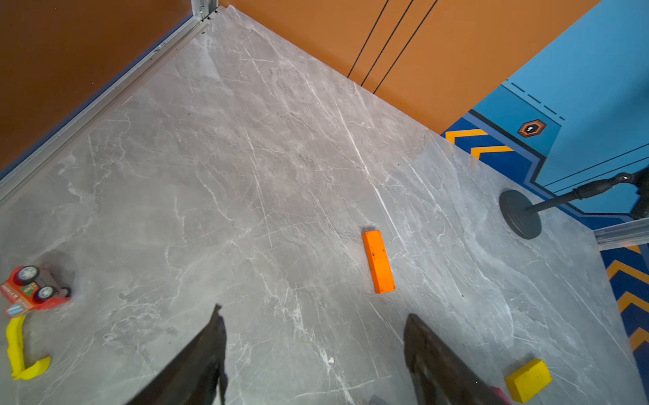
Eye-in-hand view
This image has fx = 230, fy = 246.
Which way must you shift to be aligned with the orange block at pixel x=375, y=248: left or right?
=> Right
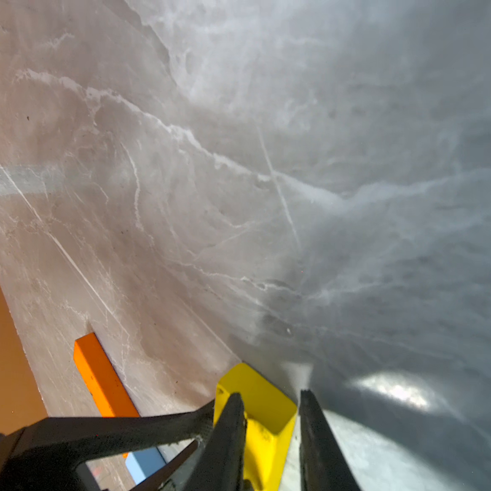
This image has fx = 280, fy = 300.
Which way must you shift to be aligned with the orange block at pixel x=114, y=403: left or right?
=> Left
